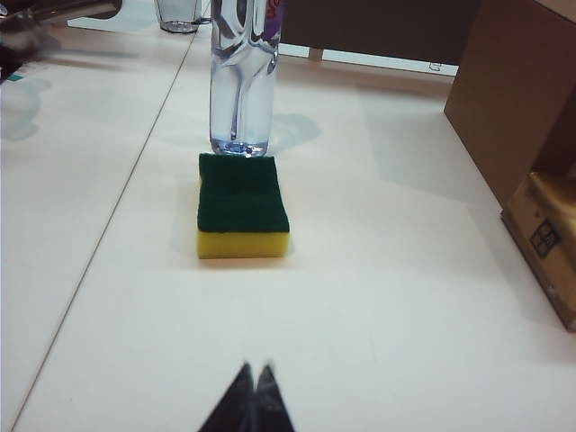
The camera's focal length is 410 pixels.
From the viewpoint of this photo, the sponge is 317 mm away.
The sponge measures 67 mm across.
